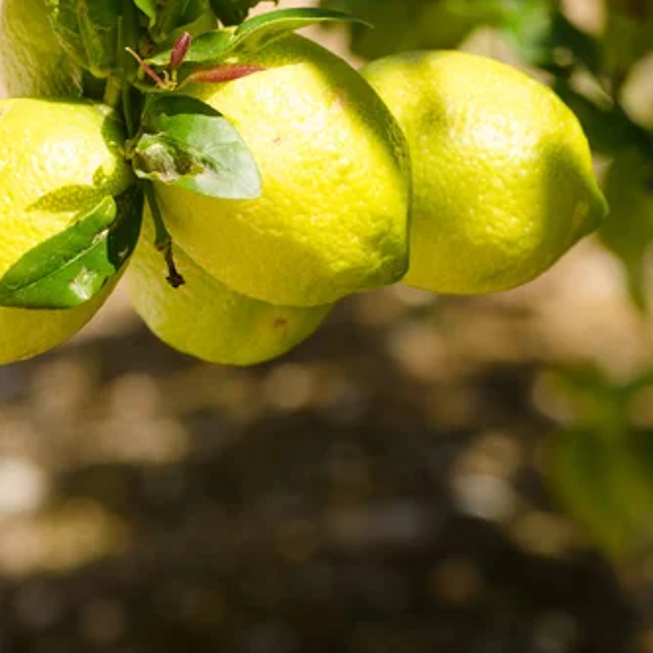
How far is the lemon at pixel 301,183 from me, looking through this camera (mm)? No need to be exact.
It's about 523 mm away.

Give your best guess for how wide the lemon at pixel 301,183 is. I need it in mm. No need to be exact.
Just about 64 mm.

